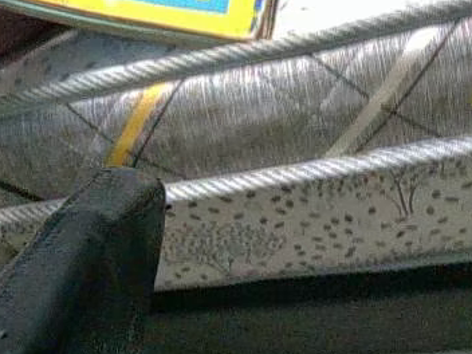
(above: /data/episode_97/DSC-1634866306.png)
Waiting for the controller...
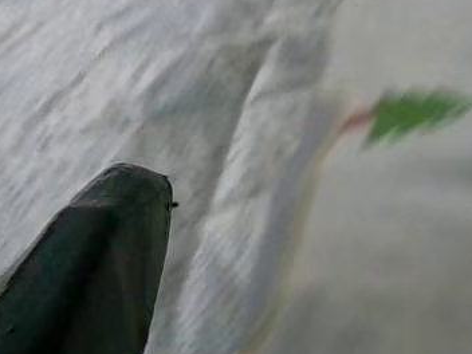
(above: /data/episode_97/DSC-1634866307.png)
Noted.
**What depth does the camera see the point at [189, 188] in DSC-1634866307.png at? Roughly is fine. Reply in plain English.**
Seen from the camera, the point at [189, 188] in DSC-1634866307.png lies at a depth of 39 cm.

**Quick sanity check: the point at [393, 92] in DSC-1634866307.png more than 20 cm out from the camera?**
yes

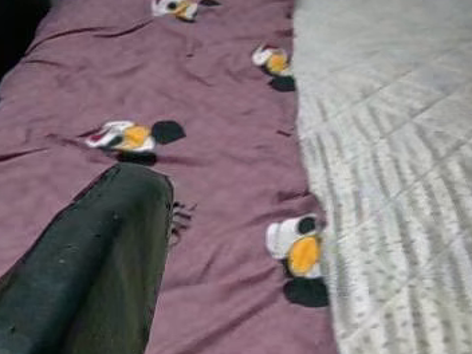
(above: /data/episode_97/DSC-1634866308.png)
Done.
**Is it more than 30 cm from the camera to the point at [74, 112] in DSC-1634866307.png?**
yes

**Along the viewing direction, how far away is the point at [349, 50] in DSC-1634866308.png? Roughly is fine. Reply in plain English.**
The z-distance from the camera to the point at [349, 50] in DSC-1634866308.png is 102 cm.

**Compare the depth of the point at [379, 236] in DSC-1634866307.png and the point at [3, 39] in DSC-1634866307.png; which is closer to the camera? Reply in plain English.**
Weighing the point at [379, 236] in DSC-1634866307.png against the point at [3, 39] in DSC-1634866307.png for camera distance, the nearer is the point at [379, 236] in DSC-1634866307.png.

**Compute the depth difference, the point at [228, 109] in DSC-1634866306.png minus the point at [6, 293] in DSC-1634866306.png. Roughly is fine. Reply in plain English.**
From the viewpoint, the point at [228, 109] in DSC-1634866306.png is farther than the point at [6, 293] in DSC-1634866306.png by approximately 23 cm.

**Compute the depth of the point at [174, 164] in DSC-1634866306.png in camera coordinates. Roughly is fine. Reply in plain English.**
The camera sees the point at [174, 164] in DSC-1634866306.png at a depth of 32 cm.

